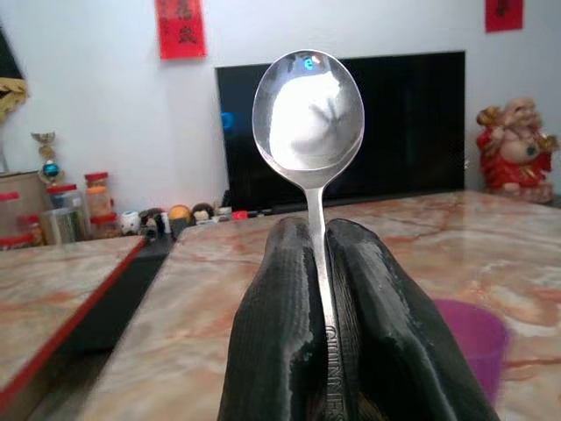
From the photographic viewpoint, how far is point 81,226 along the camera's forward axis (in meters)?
1.318

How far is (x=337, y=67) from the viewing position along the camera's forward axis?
0.127 meters

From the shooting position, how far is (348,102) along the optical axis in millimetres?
125

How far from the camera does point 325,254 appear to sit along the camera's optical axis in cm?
9.5

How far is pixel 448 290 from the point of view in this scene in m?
0.458

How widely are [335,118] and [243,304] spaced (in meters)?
0.080

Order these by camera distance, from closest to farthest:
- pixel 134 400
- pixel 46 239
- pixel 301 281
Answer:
pixel 301 281 → pixel 134 400 → pixel 46 239

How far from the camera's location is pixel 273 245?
0.085 metres

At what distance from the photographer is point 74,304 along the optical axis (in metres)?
0.548

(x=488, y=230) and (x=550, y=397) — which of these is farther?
(x=488, y=230)

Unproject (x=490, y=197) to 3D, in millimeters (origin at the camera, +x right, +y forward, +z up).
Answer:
(566, 938, 20)

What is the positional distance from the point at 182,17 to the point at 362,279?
1.671 m

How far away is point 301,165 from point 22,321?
1.873ft

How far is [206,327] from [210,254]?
0.289m

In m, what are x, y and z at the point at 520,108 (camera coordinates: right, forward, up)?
(1.007, 1.461, 0.404)

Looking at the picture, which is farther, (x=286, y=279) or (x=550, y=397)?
(x=550, y=397)

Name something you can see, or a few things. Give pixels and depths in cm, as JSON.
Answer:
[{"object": "shiny oval-bowled steel spoon", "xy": [308, 115], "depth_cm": 12.5}]

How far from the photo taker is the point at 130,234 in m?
1.497
